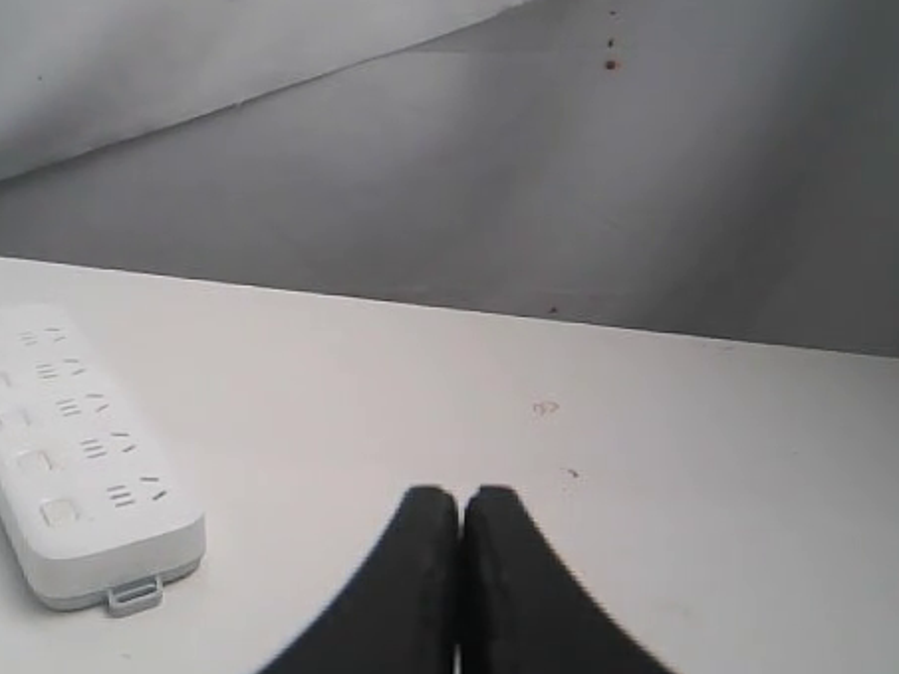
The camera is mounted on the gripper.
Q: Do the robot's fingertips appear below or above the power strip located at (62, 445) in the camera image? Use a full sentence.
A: The robot's fingertips appear below the power strip located at (62, 445) in the camera image.
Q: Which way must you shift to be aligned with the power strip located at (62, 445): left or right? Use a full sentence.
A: Compared with the jaws, the power strip located at (62, 445) is off to the left.
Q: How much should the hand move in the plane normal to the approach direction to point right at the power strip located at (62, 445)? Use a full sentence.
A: To line the gripper up with the power strip located at (62, 445) in its own frame, it should move 17.6cm left and 13.3cm down.
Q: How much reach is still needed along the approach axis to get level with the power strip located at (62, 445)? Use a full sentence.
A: The gripper's remaining advance to be level with the power strip located at (62, 445) is 31.0cm.
